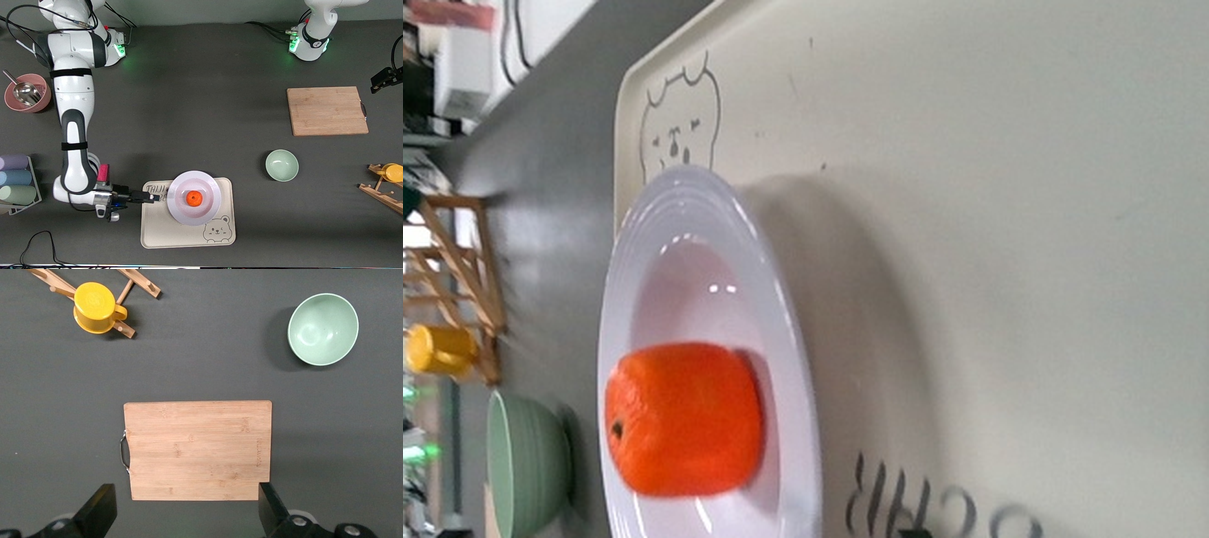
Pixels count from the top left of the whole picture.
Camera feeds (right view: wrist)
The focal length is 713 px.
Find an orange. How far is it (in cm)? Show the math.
Location: (686, 421)
Edges: (679, 342), (689, 498)
Size in pixels = sqrt((689 - 679)^2 + (498 - 342)^2) = 156 px
Actual size: about 6.3 cm
Distance = focal length * actual size / size in pixels = 713 * 6.3 / 156 = 28.8 cm
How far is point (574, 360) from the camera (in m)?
0.607
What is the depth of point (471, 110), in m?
1.143
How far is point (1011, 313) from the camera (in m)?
0.181
